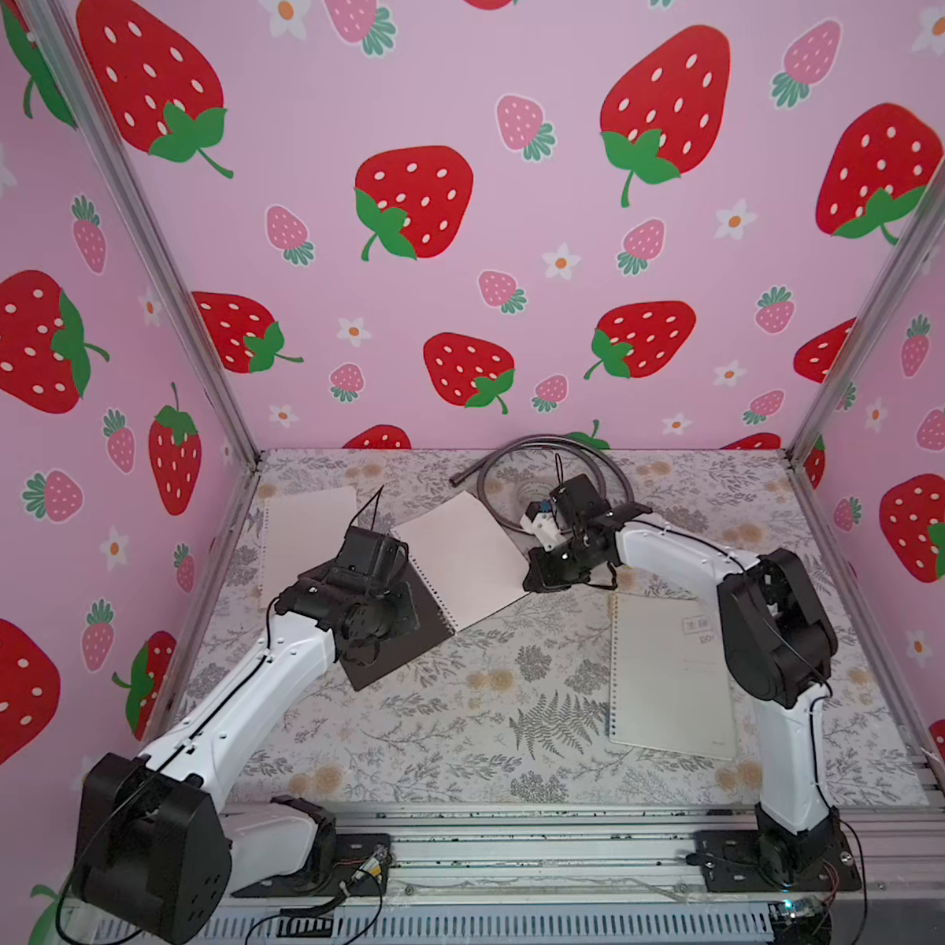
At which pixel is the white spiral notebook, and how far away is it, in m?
(654, 684), 1.008 m
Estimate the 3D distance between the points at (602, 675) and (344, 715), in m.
0.409
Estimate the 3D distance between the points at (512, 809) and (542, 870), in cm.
9.0
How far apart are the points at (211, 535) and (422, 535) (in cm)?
42.9
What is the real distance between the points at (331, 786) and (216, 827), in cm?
44.1
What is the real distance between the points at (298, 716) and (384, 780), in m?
0.172
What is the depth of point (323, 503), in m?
1.152
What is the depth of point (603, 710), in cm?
88.9
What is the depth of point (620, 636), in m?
0.965
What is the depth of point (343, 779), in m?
0.828
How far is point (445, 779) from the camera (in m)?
0.827
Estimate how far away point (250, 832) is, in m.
0.533
